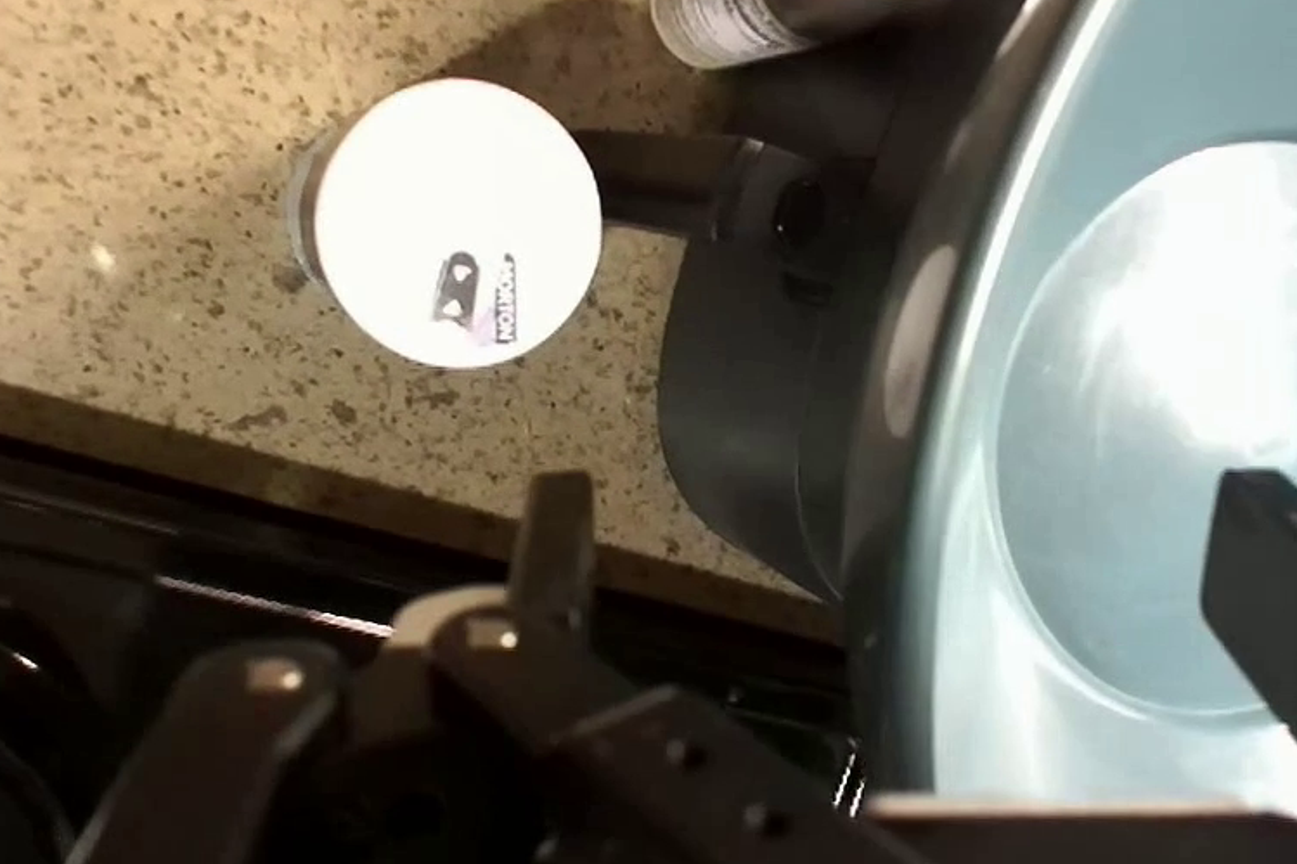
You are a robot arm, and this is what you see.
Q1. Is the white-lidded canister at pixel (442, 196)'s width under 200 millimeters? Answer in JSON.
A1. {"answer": true}

